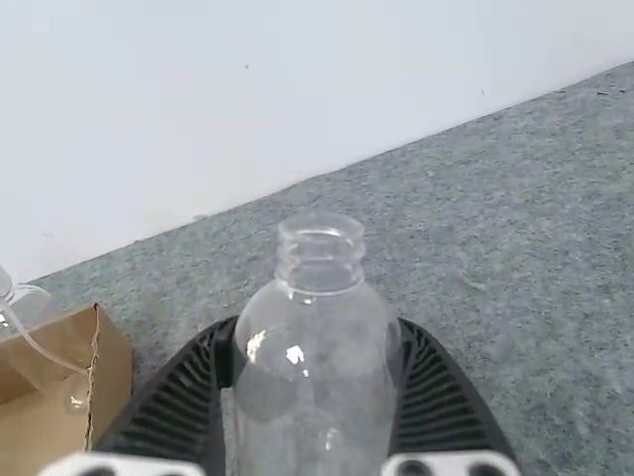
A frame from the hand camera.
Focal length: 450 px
Q: Which object has the greater depth, the surface at (x=179, y=395) or the surface at (x=491, y=82)?
A: surface at (x=491, y=82)
Q: Distance between the surface at (x=179, y=395) and the surface at (x=85, y=256) please
Answer in m. Round it. Number only.
A: 0.43
Q: I need to know: is the surface at (x=37, y=371) over 0.5 m from the camera? Yes or no?
A: No.
Q: Let me check the distance from the surface at (x=491, y=82) to the surface at (x=280, y=177). Answer in m. Round it. Number only.
A: 0.24
